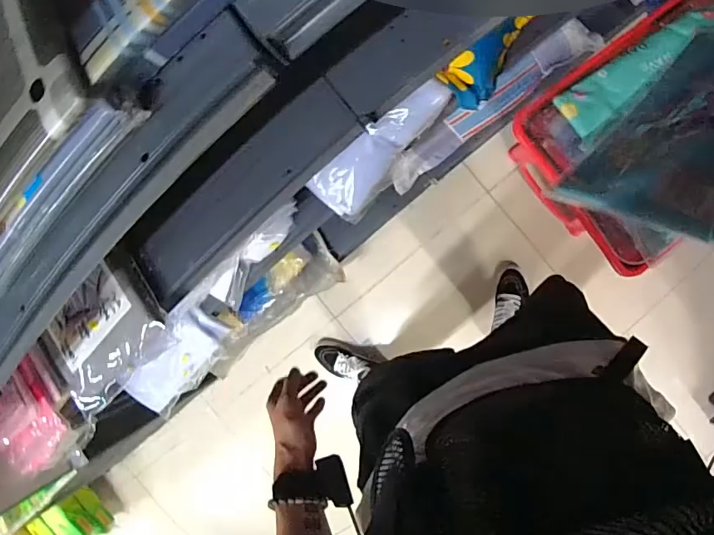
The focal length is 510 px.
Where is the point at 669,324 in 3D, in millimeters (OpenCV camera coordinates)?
(923, 202, 1330)

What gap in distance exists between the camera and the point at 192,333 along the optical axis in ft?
3.614

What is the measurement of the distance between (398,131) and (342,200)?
165 millimetres

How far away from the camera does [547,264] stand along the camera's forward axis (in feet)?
4.511

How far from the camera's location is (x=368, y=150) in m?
0.913

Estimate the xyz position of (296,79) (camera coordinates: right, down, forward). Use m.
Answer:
(-0.085, -0.242, 0.638)

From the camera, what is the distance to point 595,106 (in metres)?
0.665

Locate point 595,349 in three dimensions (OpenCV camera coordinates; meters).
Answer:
(0.257, 0.098, 0.517)

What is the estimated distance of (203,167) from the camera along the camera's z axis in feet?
2.259

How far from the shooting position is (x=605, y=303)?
1.305m

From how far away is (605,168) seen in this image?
54.5 cm

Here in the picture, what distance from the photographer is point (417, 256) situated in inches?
58.75

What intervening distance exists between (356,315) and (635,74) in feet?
3.593

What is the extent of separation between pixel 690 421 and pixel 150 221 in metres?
1.383

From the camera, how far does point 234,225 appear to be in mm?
724
